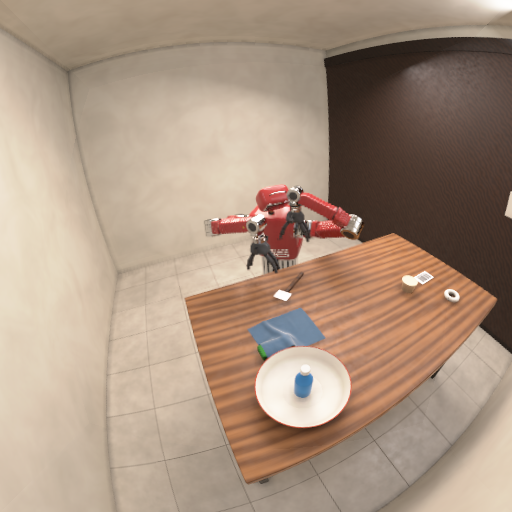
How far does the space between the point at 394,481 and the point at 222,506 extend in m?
0.956

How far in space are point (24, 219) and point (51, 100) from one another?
1.239 m

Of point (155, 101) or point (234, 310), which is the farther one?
point (155, 101)

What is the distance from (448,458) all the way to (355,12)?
10.374 feet

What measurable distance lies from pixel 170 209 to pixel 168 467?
2588mm

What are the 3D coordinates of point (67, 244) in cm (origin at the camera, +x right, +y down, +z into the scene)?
(-150.1, -9.2, 156.3)

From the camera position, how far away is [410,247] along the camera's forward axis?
1.390 meters

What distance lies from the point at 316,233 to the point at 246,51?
2.442 m

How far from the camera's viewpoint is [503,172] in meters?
1.113

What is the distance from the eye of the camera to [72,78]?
1.614m

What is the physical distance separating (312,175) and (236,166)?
1.130 m

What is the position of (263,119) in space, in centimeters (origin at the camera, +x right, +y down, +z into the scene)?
(9.1, -166.1, 268.5)

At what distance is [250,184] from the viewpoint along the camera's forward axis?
303.5cm

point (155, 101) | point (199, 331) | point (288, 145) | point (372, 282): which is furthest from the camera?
point (288, 145)

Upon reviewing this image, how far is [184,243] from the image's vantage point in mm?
3066

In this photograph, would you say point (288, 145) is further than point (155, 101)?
Yes

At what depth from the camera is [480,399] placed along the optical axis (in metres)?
1.031

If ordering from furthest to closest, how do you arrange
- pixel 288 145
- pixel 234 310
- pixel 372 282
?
pixel 288 145
pixel 372 282
pixel 234 310

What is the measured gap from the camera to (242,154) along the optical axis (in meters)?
2.811

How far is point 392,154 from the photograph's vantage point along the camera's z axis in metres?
2.171

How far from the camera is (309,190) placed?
3.400 metres

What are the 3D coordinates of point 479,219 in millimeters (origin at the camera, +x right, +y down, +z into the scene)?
(1870, -305, 1446)

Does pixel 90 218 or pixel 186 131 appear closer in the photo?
pixel 90 218
